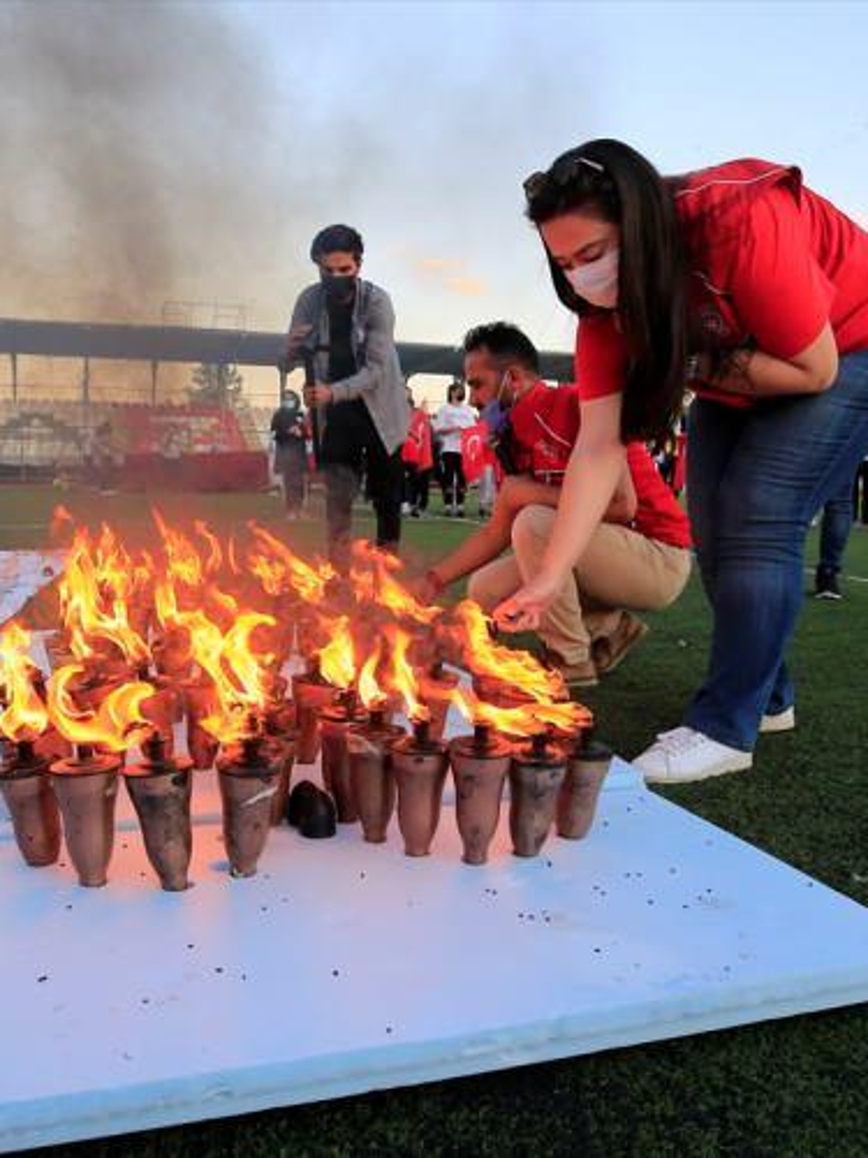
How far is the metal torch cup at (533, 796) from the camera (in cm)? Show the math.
Opposite edges: (543, 733), (521, 858)
Physical size ≈ 24.1 cm
Size in the image = sqrt((543 - 521)^2 + (858 - 733)^2) = 127 px
Focal length ≈ 990 px
Depth = focal length * physical size / size in the image = 990 * 24.1 / 127 = 187.9 cm
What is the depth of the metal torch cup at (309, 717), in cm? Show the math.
Opposite edges: (308, 672), (315, 763)
Physical size ≈ 21.9 cm
Size in the image = sqrt((315 - 308)^2 + (763 - 672)^2) = 91 px
Depth = focal length * physical size / size in the image = 990 * 21.9 / 91 = 238.3 cm
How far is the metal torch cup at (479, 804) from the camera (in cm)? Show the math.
Opposite edges: (479, 726), (479, 865)
Physical size ≈ 26.0 cm
Size in the image = 865 - 726 = 139 px
Depth = focal length * physical size / size in the image = 990 * 26.0 / 139 = 185.2 cm
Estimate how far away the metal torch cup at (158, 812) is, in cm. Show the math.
Opposite edges: (160, 734), (160, 886)
Physical size ≈ 26.1 cm
Size in the image = 886 - 734 = 152 px
Depth = focal length * physical size / size in the image = 990 * 26.1 / 152 = 170.0 cm
